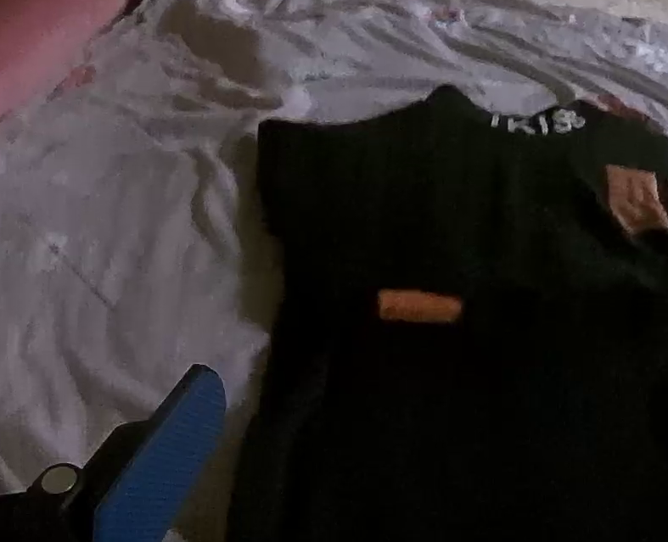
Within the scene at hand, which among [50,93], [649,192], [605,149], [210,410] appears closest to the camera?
[210,410]

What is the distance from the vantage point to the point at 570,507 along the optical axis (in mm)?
181

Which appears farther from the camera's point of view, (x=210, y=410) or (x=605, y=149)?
(x=605, y=149)

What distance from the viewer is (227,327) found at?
0.268m

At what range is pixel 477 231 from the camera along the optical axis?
28.9 cm

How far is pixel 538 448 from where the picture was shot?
0.200m

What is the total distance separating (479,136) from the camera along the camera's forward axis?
0.358 meters

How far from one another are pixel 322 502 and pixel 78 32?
0.556 metres

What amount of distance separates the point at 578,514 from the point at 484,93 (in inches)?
14.31

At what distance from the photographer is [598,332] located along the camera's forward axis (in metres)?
0.246

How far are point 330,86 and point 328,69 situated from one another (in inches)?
1.71

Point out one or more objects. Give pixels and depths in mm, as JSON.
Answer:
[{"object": "bed sheet", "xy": [53, 282], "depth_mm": 293}, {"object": "black shirt", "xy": [485, 368], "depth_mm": 233}]

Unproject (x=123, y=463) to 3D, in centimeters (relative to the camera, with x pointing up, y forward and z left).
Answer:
(-3.3, 8.1, 3.7)

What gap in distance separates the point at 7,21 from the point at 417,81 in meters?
0.433

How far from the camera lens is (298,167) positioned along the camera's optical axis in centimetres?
32.7

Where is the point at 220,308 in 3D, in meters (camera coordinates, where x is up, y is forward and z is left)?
(-0.020, 0.277, 0.061)

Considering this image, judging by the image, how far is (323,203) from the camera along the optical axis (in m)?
0.307

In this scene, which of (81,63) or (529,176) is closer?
(529,176)
